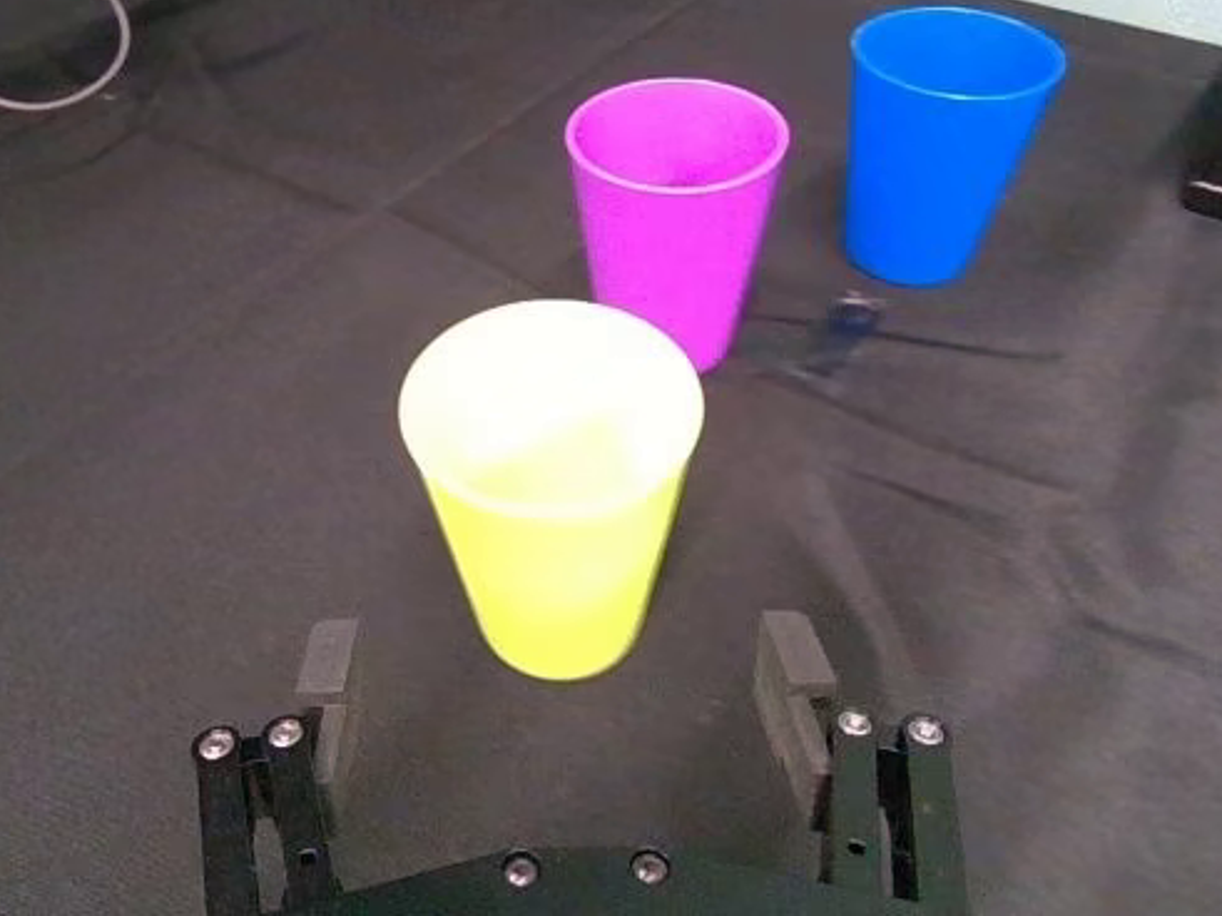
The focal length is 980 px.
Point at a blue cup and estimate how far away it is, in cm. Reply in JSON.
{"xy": [944, 170], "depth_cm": 31.3}
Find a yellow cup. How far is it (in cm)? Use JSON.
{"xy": [551, 416], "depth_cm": 23.4}
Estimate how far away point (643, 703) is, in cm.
24.5
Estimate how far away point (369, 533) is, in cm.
28.9
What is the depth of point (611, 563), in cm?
21.0
